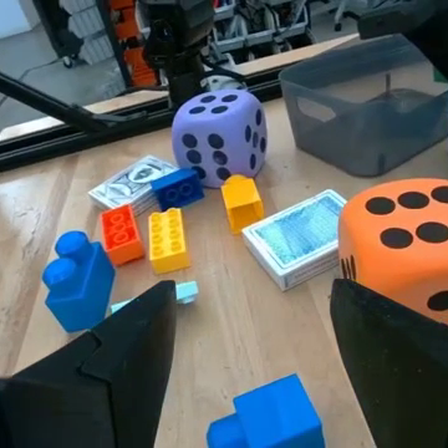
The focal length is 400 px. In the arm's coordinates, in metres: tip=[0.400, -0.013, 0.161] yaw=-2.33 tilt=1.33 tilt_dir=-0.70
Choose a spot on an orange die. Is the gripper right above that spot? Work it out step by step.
Orange die: at (426, 244)
Going straight down, the gripper lands: below the image
Offset right in the image ~ 0.084 m
Offset up in the image ~ 0.088 m
Image right, in the arm's axes = (cos(yaw), sin(yaw)) = (cos(-2.33), sin(-2.33)) = (-0.688, -0.725)
Image up, in the arm's axes = (-sin(yaw), cos(yaw)) = (0.725, -0.688)
Move = offset right * image right + offset up * image up = 0.084 * (-0.688, -0.725) + 0.088 * (0.725, -0.688) = (0.006, -0.121) m
Goal = tip + move = (0.400, -0.013) + (0.006, -0.121) = (0.406, -0.134) m
Length of the move = sqrt(0.006**2 + (-0.121)**2) = 0.121 m
Lined up (within 0.02 m)? 0.121 >= 0.02, so no
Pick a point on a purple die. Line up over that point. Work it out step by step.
Purple die: at (218, 123)
Going straight down, the gripper lands: below the image
Offset right in the image ~ -0.022 m
Offset up in the image ~ 0.292 m
Image right, in the arm's axes = (cos(yaw), sin(yaw)) = (cos(-2.33), sin(-2.33)) = (-0.688, -0.725)
Image up, in the arm's axes = (-sin(yaw), cos(yaw)) = (0.725, -0.688)
Move = offset right * image right + offset up * image up = -0.022 * (-0.688, -0.725) + 0.292 * (0.725, -0.688) = (0.227, -0.185) m
Goal = tip + move = (0.400, -0.013) + (0.227, -0.185) = (0.627, -0.198) m
Length of the move = sqrt(0.227**2 + (-0.185)**2) = 0.293 m
Lined up to begin with (within 0.02 m)? 0.293 >= 0.02, so no
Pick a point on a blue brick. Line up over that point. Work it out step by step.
Blue brick: at (177, 188)
Going straight down, the gripper lands: below the image
Offset right in the image ~ -0.078 m
Offset up in the image ~ 0.284 m
Image right, in the arm's axes = (cos(yaw), sin(yaw)) = (cos(-2.33), sin(-2.33)) = (-0.688, -0.725)
Image up, in the arm's axes = (-sin(yaw), cos(yaw)) = (0.725, -0.688)
Move = offset right * image right + offset up * image up = -0.078 * (-0.688, -0.725) + 0.284 * (0.725, -0.688) = (0.260, -0.139) m
Goal = tip + move = (0.400, -0.013) + (0.260, -0.139) = (0.660, -0.152) m
Length of the move = sqrt(0.260**2 + (-0.139)**2) = 0.295 m
Lined up to begin with (within 0.02 m)? 0.295 >= 0.02, so no
